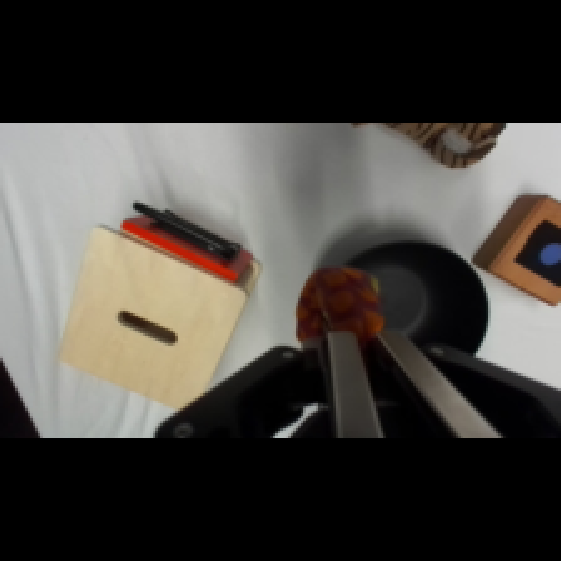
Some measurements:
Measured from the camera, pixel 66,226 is 15 inches away.
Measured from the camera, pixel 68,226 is 15 inches away.
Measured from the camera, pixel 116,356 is 12 inches away.
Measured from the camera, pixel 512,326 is 15 inches away.
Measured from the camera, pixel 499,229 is 13 inches away.
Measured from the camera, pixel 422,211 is 13 inches away.
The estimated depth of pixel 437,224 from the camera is 14 inches.
